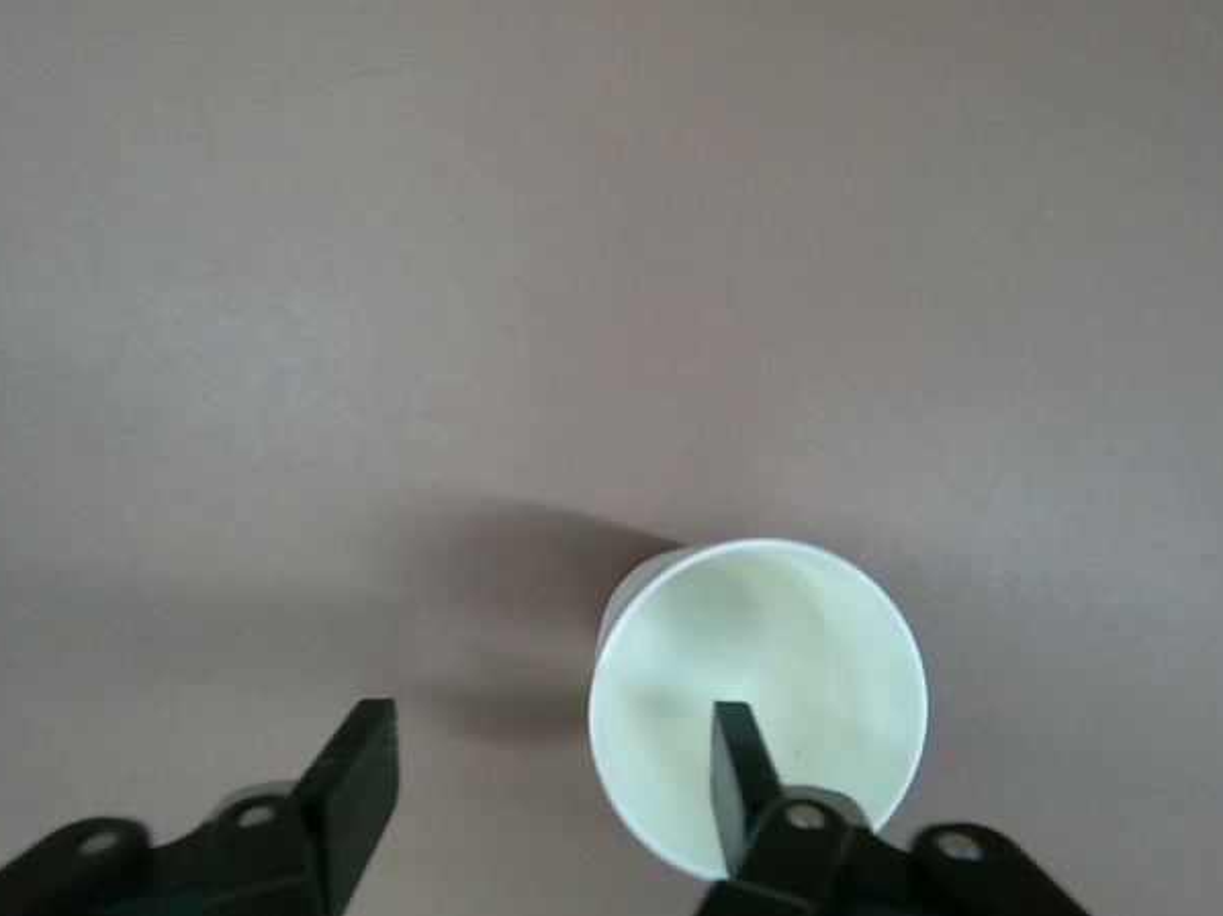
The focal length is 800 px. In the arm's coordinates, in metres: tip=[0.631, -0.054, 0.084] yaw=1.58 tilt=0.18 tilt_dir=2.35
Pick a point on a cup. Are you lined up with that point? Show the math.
Cup: pixel (774, 624)
Going straight down, the gripper lands at: (534, 671)
Gap right in the picture ~ 0.067 m
Gap up in the picture ~ 0.017 m
Picture right, in the arm's axes = (cos(yaw), sin(yaw)) = (cos(1.58), sin(1.58)) = (-0.009, 1.000)
Picture up, in the arm's axes = (-sin(yaw), cos(yaw)) = (-1.000, -0.009)
Move = gap right * picture right + gap up * picture up = 0.067 * (-0.009, 1.000) + 0.017 * (-1.000, -0.009) = (-0.018, 0.067) m
Target = tip + move = (0.631, -0.054) + (-0.018, 0.067) = (0.613, 0.013) m
Distance to move = sqrt((-0.018)**2 + 0.067**2) = 0.069 m
Lined up (within 0.02 m)? 0.069 >= 0.02, so no
